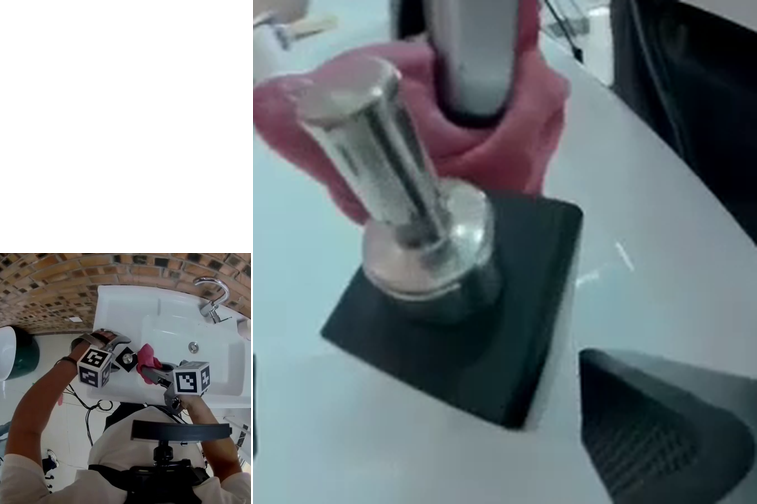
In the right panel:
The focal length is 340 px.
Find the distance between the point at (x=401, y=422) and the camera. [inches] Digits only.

7.7

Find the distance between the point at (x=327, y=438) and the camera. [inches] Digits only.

7.6

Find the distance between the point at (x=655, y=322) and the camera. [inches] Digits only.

7.7

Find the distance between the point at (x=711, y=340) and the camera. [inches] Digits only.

7.3

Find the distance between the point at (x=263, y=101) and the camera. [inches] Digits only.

3.0

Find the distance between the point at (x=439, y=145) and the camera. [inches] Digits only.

4.0

